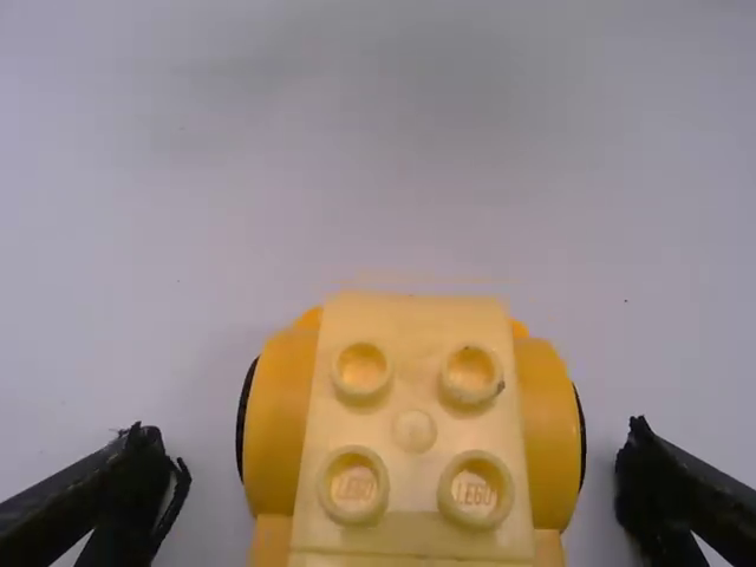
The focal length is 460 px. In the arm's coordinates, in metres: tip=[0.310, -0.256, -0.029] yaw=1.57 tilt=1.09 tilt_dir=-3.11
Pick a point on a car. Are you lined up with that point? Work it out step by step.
Car: at (414, 431)
Spot straight below the gripper: (390, 455)
Error right in the image ≈ 0.005 m
Error up in the image ≈ -0.006 m, ignoring height (the point only appears above the landing spot because of the viewpoint)
Image right, in the arm's axes = (cos(yaw), sin(yaw)) = (cos(1.57), sin(1.57)) = (0.001, 1.000)
Image up, in the arm's axes = (-sin(yaw), cos(yaw)) = (-1.000, 0.001)
Move = error right × image right + error up × image up = 0.005 × (0.001, 1.000) + (-0.006) × (-1.000, 0.001) = (0.006, 0.005) m
New position = tip + move = (0.310, -0.256) + (0.006, 0.005) = (0.316, -0.251) m
Length of the move = √(0.006² + 0.005²) = 0.008 m
Lined up (within 0.02 m)? 0.008 < 0.02, so yes
